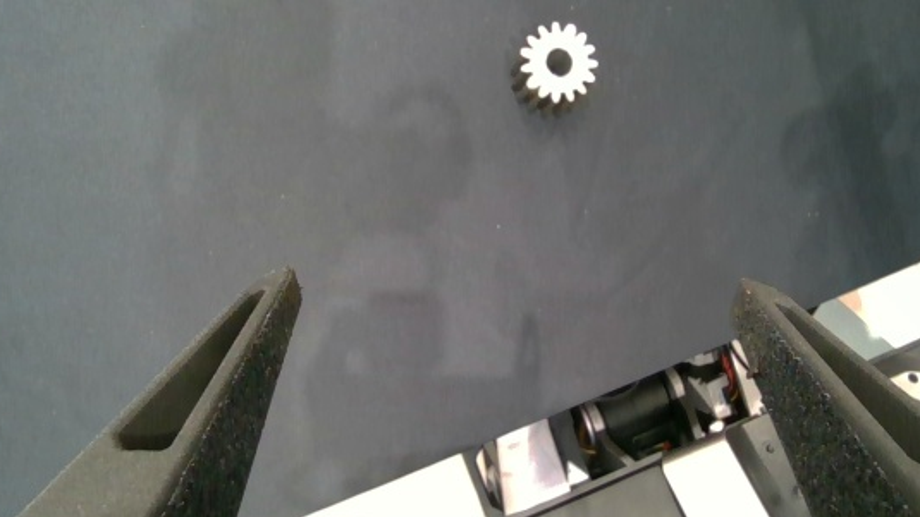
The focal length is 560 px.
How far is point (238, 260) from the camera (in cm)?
30.3
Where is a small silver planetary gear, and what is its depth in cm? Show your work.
Location: (556, 76)
Edges: (523, 59), (592, 74)
Size in the image = √((592 - 523)² + (74 - 59)²) = 71 px
Actual size ≈ 3.8 cm
Depth = focal length · actual size / size in the image = 560 · 3.8 / 71 = 30.0 cm
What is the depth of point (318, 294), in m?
0.311
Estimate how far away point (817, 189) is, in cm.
35.5
